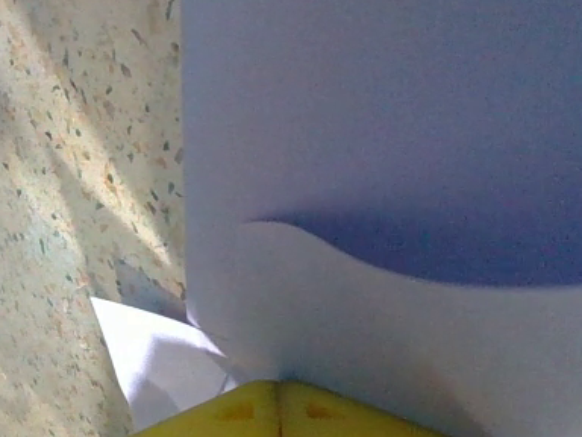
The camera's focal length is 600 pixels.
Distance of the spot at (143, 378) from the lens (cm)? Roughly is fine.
13cm
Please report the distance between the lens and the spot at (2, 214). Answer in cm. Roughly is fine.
16cm
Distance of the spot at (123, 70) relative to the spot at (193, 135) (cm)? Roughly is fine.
2cm
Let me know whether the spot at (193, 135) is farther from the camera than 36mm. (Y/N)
Y
